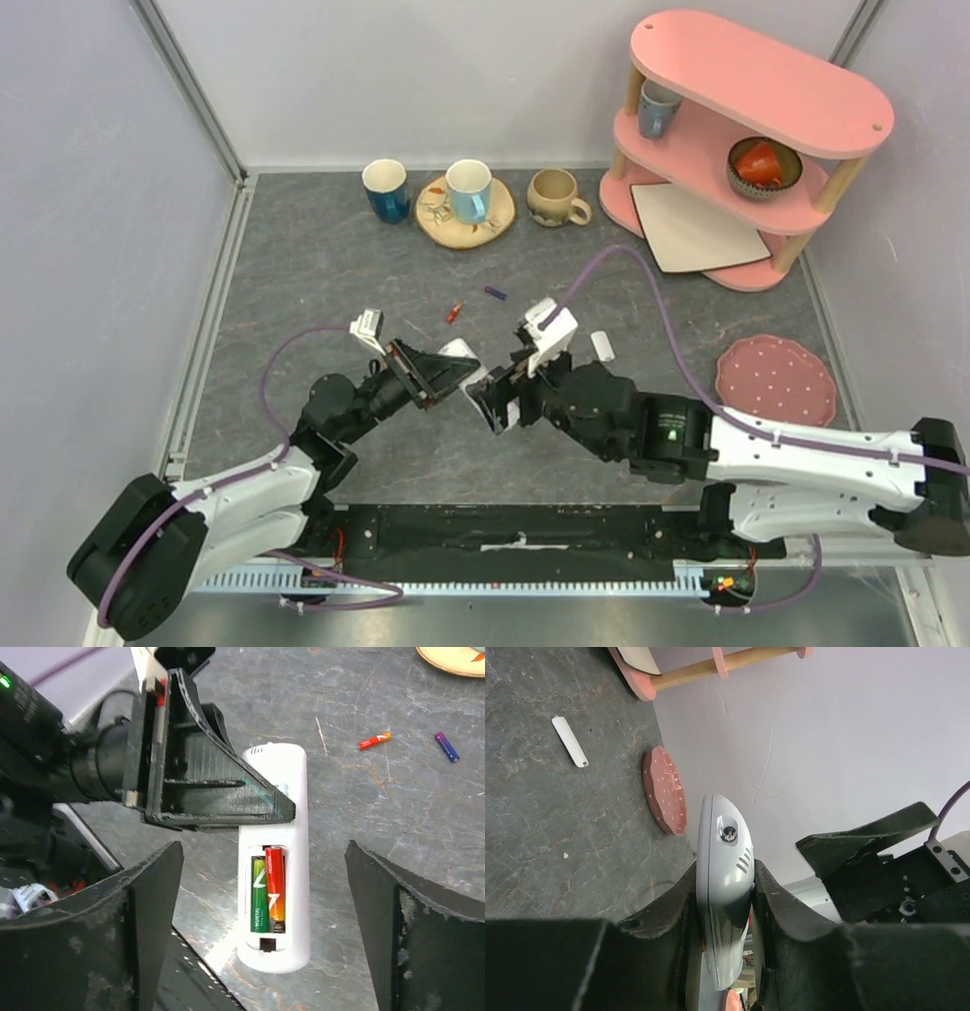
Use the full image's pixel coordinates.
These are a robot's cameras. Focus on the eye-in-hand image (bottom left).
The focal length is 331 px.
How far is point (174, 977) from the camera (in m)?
0.36
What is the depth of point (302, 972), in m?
0.34
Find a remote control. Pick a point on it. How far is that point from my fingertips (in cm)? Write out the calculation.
Where the fingertips would meet: pixel (262, 849), depth: about 14.9 cm
Remote control: pixel (297, 859), depth: about 19.9 cm
Ahead = object depth - fingertip depth = 19.9 - 14.9 = 5.0 cm
Right of the fingertips: about 2.0 cm
Down from the fingertips: about 1.2 cm
Straight-line distance = sqrt(ahead^2 + right^2 + down^2) = sqrt(5.0^2 + 2.0^2 + 1.2^2) = 5.5 cm
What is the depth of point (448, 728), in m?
0.43
